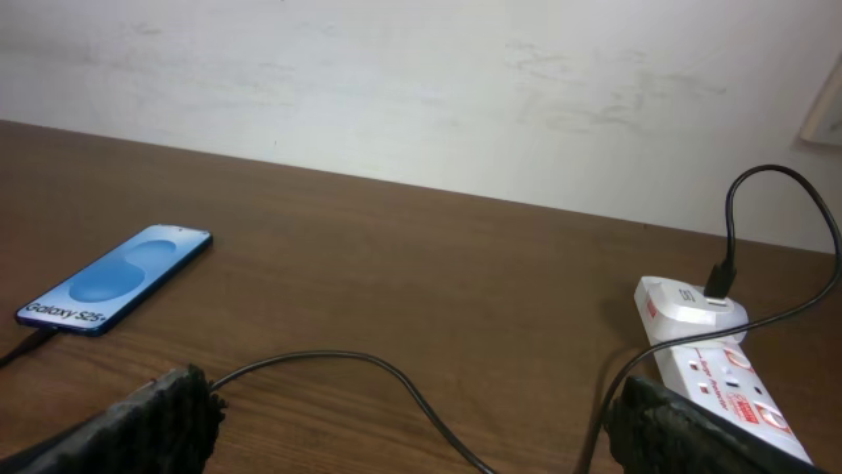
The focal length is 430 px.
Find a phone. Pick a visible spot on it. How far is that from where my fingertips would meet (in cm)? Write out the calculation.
Where the fingertips would meet: at (416, 392), depth ≈ 9.5 cm
Phone: at (86, 304), depth ≈ 34.4 cm
Forward = object depth - fingertip depth = 34.4 - 9.5 = 24.9 cm
Right of the fingertips ≈ -26.9 cm
Down from the fingertips ≈ 2.1 cm
Straight-line distance = sqrt(forward^2 + right^2 + down^2) = sqrt(24.9^2 + (-26.9)^2 + 2.1^2) = 36.7 cm
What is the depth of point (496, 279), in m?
0.445
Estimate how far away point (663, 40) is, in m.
0.490
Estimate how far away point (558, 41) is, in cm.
51.4
